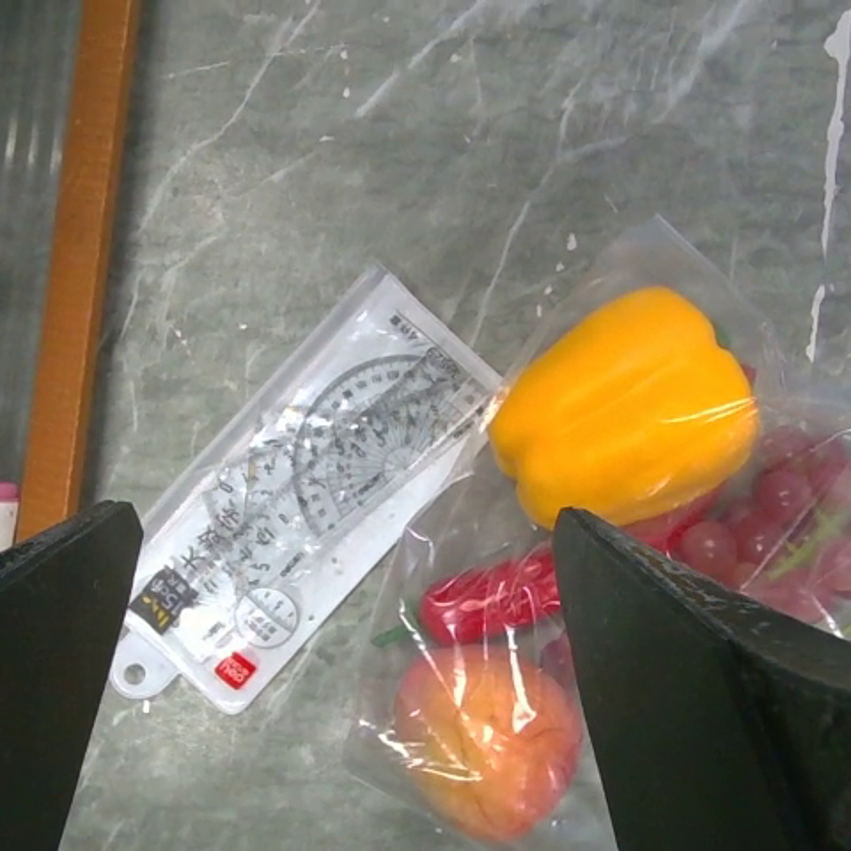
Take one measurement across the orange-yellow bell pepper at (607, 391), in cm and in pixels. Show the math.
True size ≈ 6.7 cm
Edges: (575, 326), (667, 510)
Size in the image = √((667 − 575)² + (510 − 326)²) = 206 px
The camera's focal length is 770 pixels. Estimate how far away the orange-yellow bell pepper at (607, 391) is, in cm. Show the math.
Depth = focal length × true size ÷ size in the image = 770 × 6.7 ÷ 206 = 25.0 cm
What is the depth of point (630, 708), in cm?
10.6
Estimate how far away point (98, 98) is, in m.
0.29
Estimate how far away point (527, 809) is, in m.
0.25
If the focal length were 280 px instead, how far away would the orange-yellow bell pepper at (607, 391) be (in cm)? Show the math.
Depth = focal length × true size ÷ size in the image = 280 × 6.7 ÷ 206 = 9.1 cm
